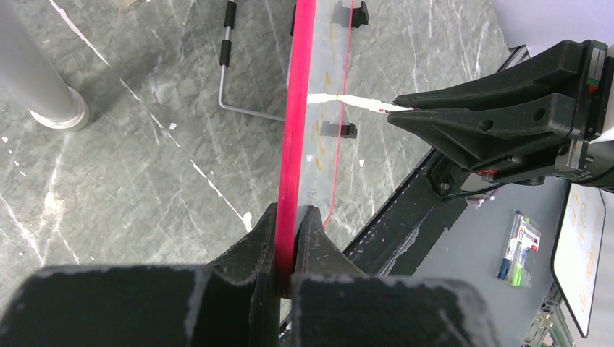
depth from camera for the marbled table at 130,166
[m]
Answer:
0.295 metres
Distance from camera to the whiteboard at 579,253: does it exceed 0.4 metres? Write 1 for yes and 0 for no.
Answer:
1
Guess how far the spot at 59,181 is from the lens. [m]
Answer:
0.268 metres
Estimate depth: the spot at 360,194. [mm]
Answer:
435 millimetres
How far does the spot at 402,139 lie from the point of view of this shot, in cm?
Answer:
47.2 centimetres
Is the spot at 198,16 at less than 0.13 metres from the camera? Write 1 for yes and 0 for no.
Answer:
0
